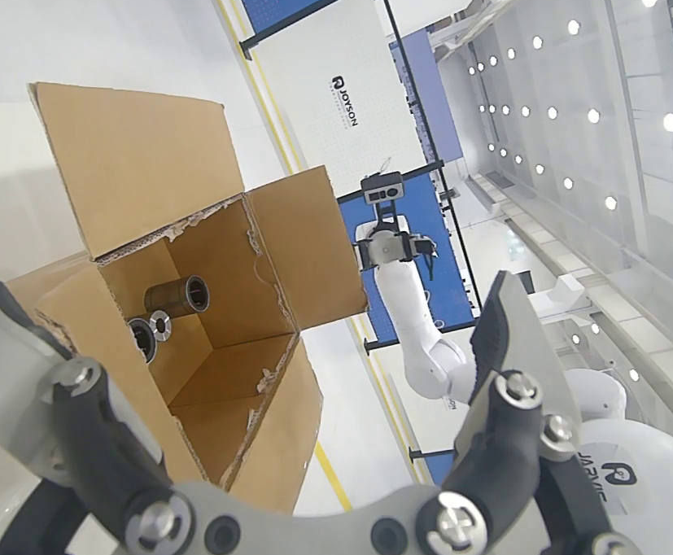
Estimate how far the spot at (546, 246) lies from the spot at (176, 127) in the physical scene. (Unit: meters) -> About 7.852 m.
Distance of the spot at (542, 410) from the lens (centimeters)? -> About 8.3 cm.
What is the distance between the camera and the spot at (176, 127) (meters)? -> About 0.371 m.
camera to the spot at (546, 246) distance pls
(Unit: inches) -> About 281.9 in.
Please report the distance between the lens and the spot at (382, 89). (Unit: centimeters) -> About 285.1 cm.
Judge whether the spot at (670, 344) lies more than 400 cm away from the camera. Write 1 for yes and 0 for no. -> 1
